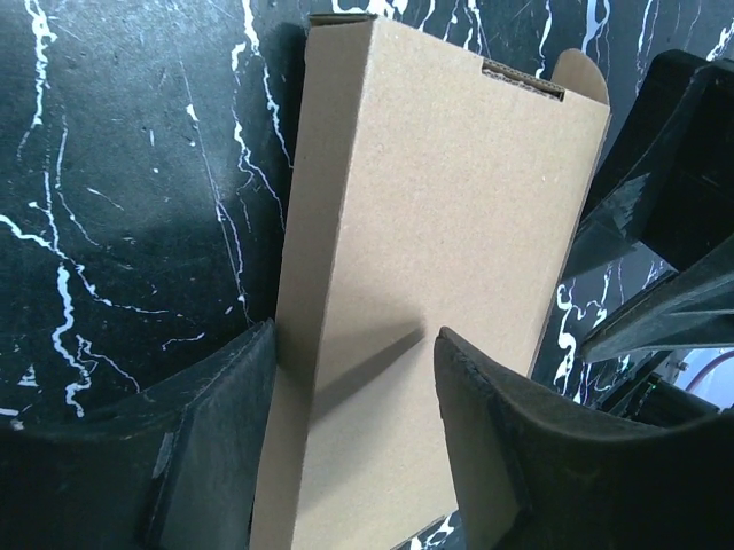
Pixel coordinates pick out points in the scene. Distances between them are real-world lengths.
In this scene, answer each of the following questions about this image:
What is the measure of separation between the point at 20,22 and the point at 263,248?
8.0cm

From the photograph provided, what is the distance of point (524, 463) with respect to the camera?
0.221 feet

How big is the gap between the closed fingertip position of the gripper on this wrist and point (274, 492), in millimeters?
61

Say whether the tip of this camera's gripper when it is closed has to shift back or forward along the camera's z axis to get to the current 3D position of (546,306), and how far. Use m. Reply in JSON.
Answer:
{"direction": "forward", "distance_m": 0.054}

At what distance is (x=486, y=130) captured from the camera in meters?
0.134

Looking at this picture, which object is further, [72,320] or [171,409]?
[72,320]

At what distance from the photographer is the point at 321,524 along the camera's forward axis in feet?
0.511

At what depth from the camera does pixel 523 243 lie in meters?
0.171

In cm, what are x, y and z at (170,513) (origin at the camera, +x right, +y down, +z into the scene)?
(-2.9, 3.6, 6.7)

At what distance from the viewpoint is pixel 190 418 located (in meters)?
0.075

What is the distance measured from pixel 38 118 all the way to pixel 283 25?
0.222 feet

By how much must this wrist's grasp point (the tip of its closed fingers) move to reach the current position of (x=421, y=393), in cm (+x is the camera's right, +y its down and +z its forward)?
(2.5, 2.3, 1.4)

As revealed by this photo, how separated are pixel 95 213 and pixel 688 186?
24.7 cm

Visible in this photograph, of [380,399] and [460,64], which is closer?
[460,64]

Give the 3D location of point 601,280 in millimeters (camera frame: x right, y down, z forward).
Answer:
(171, 2, 315)

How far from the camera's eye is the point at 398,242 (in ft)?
0.421

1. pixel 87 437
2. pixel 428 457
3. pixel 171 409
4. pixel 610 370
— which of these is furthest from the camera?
pixel 610 370

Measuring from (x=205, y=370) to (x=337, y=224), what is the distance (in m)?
0.047

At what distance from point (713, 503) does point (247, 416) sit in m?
0.095

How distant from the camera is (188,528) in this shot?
7.6 centimetres

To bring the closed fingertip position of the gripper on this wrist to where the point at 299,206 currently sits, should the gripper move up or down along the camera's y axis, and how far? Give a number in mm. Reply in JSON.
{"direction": "up", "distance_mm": 39}

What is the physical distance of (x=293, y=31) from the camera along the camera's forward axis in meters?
0.129

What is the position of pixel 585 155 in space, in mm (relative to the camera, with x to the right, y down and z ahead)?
(90, -49, 176)

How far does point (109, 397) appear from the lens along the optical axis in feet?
0.438

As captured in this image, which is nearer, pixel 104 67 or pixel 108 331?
pixel 104 67

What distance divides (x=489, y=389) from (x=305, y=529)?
0.326 ft

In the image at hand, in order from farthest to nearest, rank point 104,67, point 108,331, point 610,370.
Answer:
point 610,370, point 108,331, point 104,67
